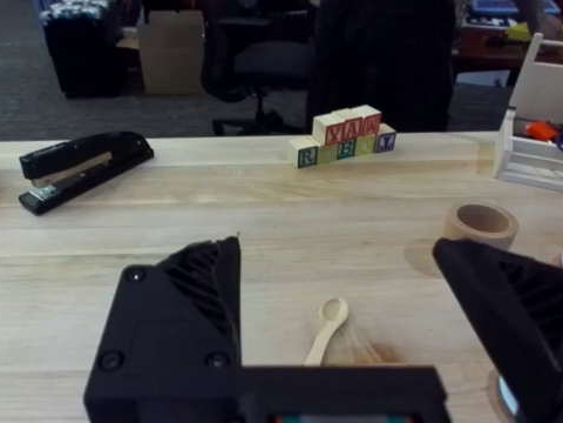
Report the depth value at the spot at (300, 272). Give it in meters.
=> Somewhere near 0.423 meters.
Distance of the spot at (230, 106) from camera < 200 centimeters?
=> No
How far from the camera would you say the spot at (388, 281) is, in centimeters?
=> Roughly 41.8 centimeters from the viewpoint.
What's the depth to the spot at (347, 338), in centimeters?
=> It's 36.1 centimeters away.
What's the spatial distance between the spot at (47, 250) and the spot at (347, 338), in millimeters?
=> About 316 millimeters apart.
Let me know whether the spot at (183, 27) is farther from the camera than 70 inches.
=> Yes
